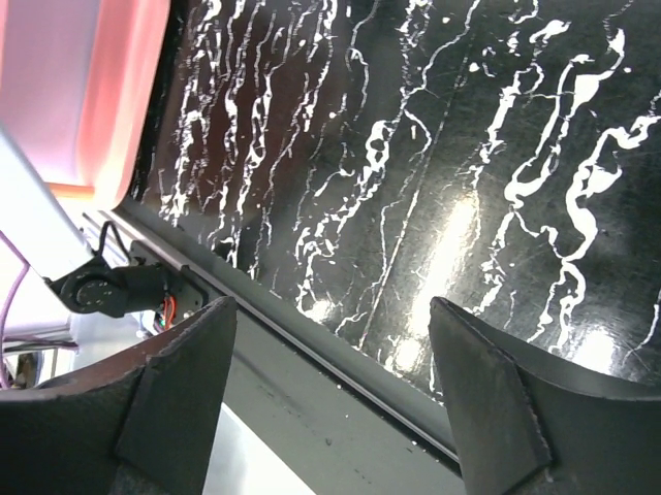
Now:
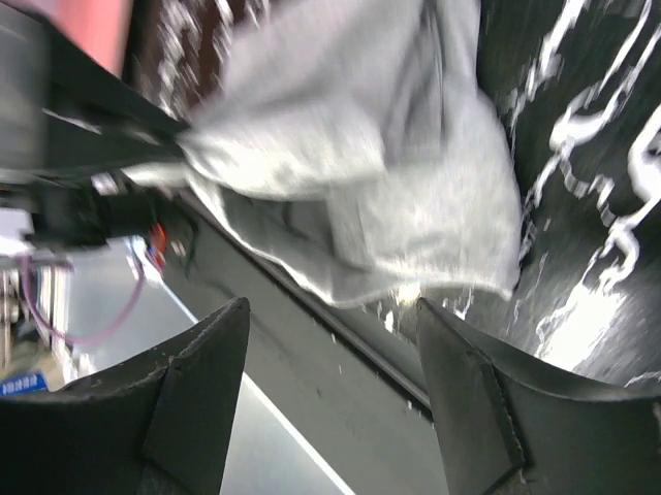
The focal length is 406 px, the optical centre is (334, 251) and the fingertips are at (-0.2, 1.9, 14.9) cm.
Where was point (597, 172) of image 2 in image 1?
[542, 224]
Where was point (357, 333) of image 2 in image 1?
[364, 384]
